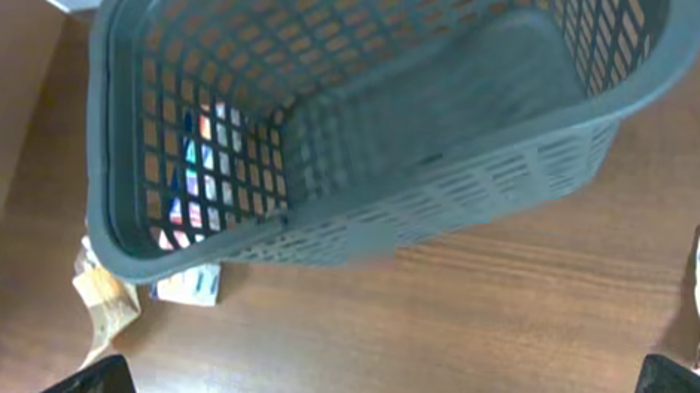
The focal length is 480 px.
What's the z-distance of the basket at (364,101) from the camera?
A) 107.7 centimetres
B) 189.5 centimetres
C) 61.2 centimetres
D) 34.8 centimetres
C

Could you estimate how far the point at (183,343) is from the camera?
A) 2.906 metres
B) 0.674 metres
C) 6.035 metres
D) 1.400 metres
B

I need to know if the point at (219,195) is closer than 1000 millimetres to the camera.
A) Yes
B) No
A

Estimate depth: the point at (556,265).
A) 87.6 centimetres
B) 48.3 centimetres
B

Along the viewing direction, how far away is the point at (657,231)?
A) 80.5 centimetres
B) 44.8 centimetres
B

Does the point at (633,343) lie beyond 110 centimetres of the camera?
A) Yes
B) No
B

